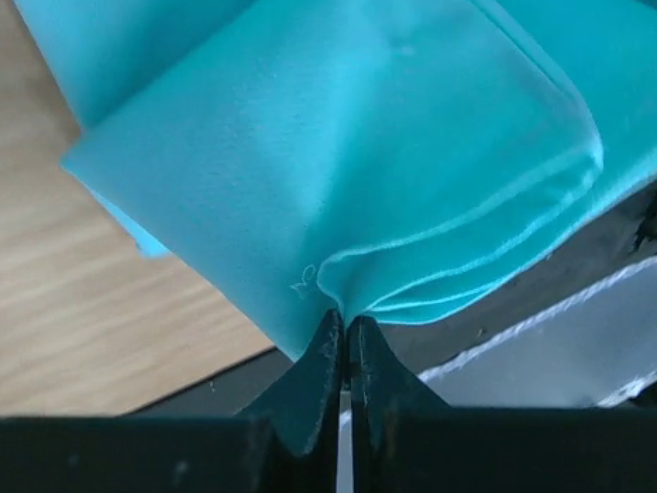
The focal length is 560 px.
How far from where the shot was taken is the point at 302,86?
0.143 meters

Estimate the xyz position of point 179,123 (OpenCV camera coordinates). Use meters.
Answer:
(-0.039, -0.032, 0.147)

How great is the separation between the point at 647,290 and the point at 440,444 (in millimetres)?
561

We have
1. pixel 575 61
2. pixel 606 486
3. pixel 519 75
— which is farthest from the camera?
pixel 575 61

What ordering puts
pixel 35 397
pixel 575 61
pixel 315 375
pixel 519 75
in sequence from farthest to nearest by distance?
1. pixel 35 397
2. pixel 575 61
3. pixel 519 75
4. pixel 315 375

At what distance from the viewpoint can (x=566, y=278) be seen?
15.90 inches

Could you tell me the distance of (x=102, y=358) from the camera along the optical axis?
0.242 metres

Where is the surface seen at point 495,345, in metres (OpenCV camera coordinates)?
(0.132, 0.078, 0.428)

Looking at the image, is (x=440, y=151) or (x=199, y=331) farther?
(x=199, y=331)

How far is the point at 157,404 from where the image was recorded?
28.3 cm

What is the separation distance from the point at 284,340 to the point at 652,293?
0.491 meters

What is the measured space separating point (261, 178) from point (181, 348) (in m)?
0.144

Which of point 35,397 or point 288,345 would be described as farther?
point 35,397

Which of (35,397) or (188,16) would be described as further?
(35,397)

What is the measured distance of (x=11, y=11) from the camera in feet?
0.461

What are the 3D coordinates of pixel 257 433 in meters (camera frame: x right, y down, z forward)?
(-0.004, 0.011, 0.034)

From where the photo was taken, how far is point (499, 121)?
0.141 metres

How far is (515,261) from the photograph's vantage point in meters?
0.155

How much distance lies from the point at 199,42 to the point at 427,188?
79mm

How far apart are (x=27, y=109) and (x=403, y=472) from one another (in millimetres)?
162

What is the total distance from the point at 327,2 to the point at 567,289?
1.134ft

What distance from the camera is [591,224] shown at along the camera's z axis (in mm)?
362

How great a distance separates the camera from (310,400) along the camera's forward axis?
8.6 centimetres
